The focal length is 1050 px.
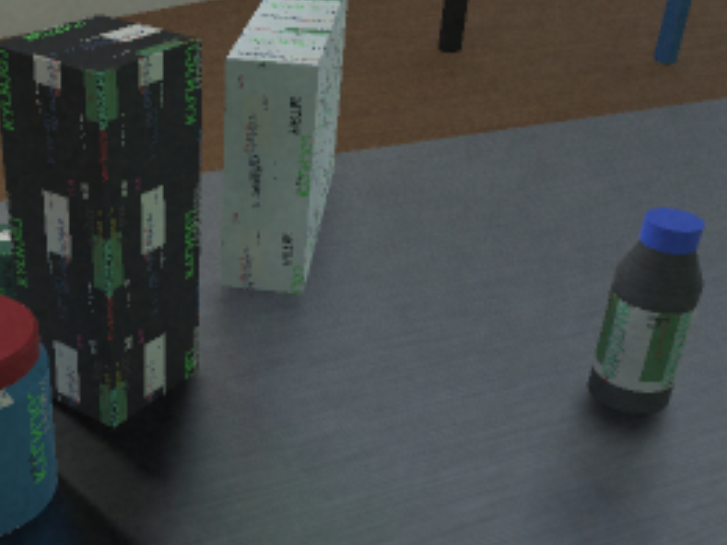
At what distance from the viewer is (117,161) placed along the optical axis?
1.616ft

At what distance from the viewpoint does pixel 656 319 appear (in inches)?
23.17

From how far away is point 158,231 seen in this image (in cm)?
53.7

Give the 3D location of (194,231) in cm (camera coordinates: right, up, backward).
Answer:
(-9.2, 2.3, -56.6)

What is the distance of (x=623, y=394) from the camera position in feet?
2.011

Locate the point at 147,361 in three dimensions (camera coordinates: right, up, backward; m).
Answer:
(-0.118, -0.048, -0.563)

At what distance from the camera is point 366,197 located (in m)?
0.859

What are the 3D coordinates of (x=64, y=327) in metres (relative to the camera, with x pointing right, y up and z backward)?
(-0.159, -0.029, -0.544)

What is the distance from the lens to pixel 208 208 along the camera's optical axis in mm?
816

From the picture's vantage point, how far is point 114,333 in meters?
0.530

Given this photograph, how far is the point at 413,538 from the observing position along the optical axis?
503 millimetres

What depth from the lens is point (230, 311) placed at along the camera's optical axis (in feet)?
2.226
